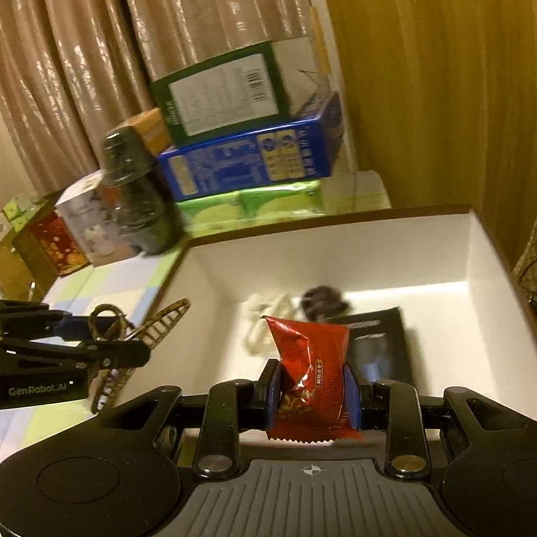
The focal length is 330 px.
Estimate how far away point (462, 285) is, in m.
0.371
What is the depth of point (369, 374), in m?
0.272
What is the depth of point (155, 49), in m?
1.037
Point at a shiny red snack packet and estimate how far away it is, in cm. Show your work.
Pixel: (311, 349)
Edges: (309, 322), (312, 441)
Apparent size = √((312 − 309)² + (441 − 322)²) = 119 px
Real size ≈ 4.8 cm
Depth = focal length × real size / apparent size = 330 × 4.8 / 119 = 13.3 cm
